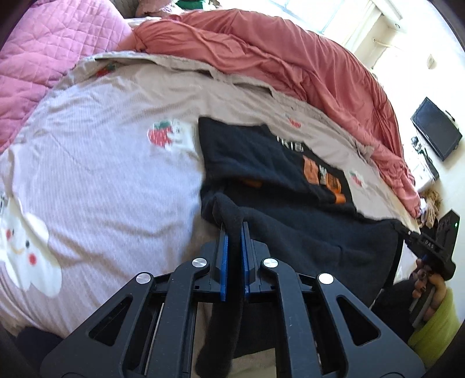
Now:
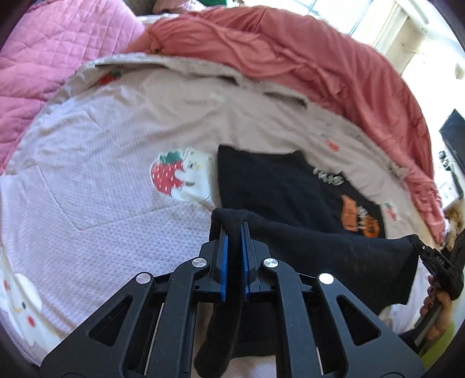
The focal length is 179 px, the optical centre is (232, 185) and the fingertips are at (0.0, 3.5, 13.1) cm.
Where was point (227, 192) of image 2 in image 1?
[207, 148]
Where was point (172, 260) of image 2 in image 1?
[168, 188]
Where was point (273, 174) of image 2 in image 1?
[243, 138]
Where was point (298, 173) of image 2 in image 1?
[263, 139]
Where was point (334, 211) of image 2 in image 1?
[298, 167]
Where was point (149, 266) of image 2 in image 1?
[151, 193]
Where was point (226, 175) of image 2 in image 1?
[206, 138]
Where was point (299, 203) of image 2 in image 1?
[266, 157]
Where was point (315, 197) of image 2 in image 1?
[280, 156]
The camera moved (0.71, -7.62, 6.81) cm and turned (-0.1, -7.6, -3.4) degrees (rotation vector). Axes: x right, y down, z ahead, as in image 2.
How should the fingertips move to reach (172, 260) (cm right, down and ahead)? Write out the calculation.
Same point in image 1: (168, 188)
Lens distortion: too large to triangulate
Depth ~ 16.1 cm
Right of the camera ~ -5.9 cm
Down from the camera ~ 7.5 cm
From the fingertips = (right, down, depth) - fingertips = (-5.9, 7.5, 16.1) - (0.0, 3.5, 13.1) = (-5.9, 4.0, 3.0) cm
Is that point where the fingertips would close? no
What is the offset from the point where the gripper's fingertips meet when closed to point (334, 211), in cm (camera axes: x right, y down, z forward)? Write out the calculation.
Same point in image 1: (298, 167)
Lens distortion: too large to triangulate
Depth ~ 26.7 cm
Right of the camera ~ 17.5 cm
Down from the camera ~ 4.4 cm
From the fingertips = (right, down, depth) - fingertips = (17.5, 4.4, 26.7) - (0.0, 3.5, 13.1) = (17.5, 0.9, 13.6) cm
Is that point where the fingertips would close? no
